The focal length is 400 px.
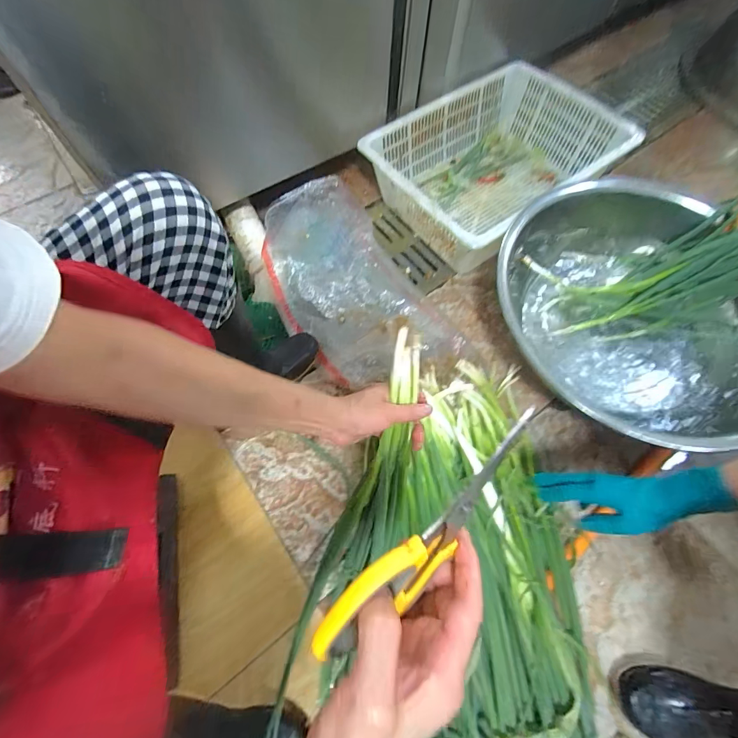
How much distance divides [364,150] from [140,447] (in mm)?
786

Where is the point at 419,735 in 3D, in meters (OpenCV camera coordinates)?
(0.024, 0.173, 0.207)

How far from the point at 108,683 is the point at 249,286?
2.552 feet

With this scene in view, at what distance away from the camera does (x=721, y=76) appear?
1.171 meters

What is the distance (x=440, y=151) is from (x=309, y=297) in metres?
0.612

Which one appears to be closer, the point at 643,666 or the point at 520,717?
the point at 520,717

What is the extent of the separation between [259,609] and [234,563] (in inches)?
3.40

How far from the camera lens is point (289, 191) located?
98.8 cm

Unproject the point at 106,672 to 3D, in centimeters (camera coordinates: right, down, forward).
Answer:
(-23.1, 26.4, 38.2)

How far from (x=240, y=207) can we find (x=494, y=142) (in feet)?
2.548

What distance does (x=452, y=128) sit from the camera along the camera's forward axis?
1063 millimetres

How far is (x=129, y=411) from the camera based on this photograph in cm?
34.7

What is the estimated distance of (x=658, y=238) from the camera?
2.802ft

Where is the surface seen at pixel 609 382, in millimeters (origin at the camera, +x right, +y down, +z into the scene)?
(502, 21, 820)

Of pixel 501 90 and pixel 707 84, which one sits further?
pixel 707 84

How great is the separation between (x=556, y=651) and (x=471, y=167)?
1126mm

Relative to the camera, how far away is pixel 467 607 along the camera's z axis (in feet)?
0.767

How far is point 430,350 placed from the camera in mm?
862

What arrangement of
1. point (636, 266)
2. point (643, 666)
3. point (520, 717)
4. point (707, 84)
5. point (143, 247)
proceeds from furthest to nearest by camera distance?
point (707, 84)
point (636, 266)
point (643, 666)
point (520, 717)
point (143, 247)

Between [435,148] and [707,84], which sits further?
[707,84]

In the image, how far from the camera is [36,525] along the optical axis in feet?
1.086

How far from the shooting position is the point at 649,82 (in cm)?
129.8

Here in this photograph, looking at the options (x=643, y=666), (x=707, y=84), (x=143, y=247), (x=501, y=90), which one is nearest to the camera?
(x=143, y=247)
